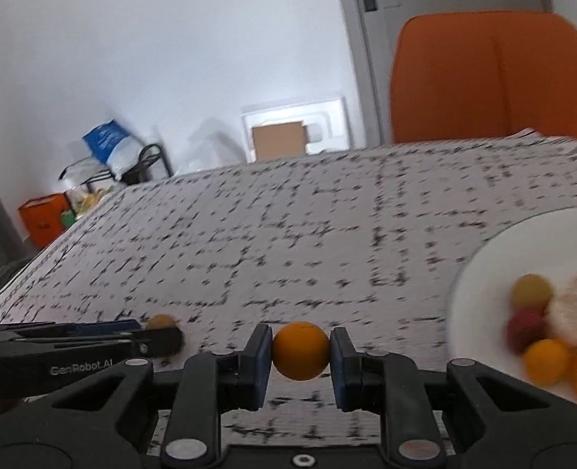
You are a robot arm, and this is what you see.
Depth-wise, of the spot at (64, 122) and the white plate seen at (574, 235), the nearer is the white plate seen at (574, 235).
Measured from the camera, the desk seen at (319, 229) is 0.343 m away.
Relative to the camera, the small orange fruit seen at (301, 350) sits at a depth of 0.126 m.
